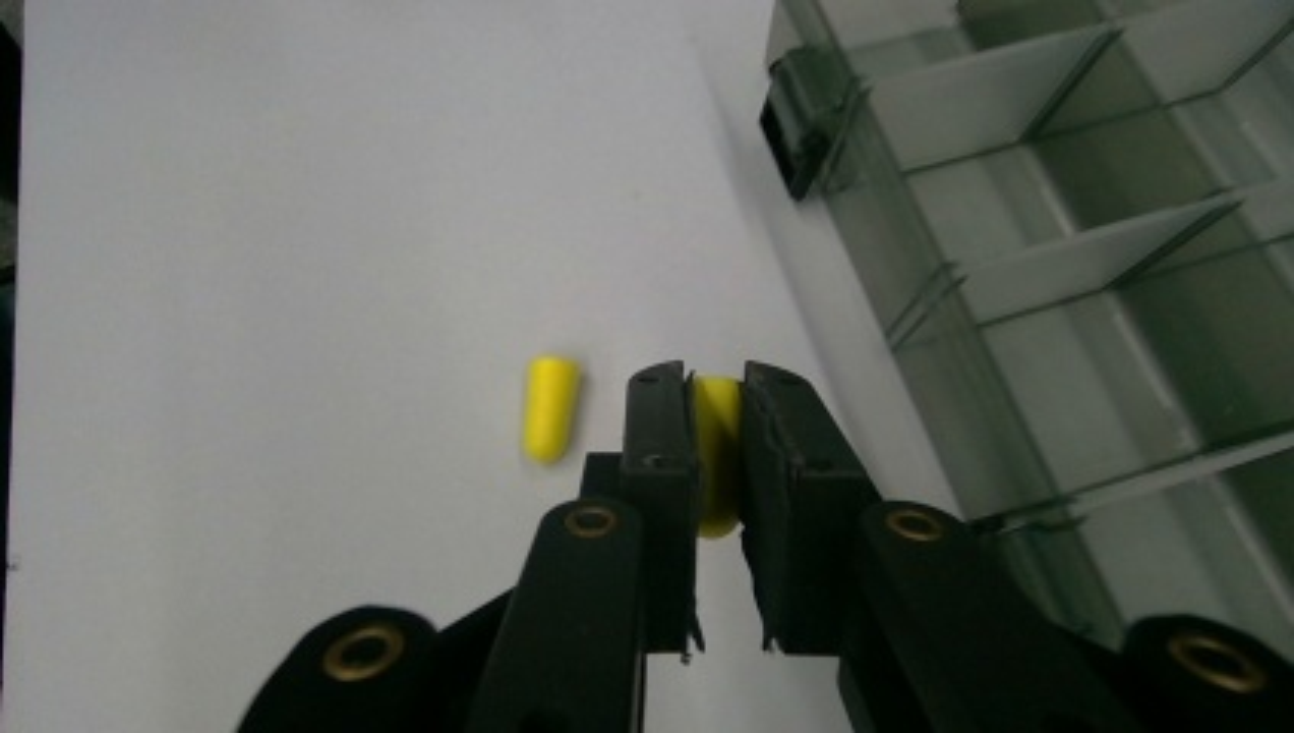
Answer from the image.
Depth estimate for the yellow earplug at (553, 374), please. 6.2 inches
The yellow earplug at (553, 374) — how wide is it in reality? 0.5 inches
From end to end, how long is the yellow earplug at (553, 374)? 1.0 inches
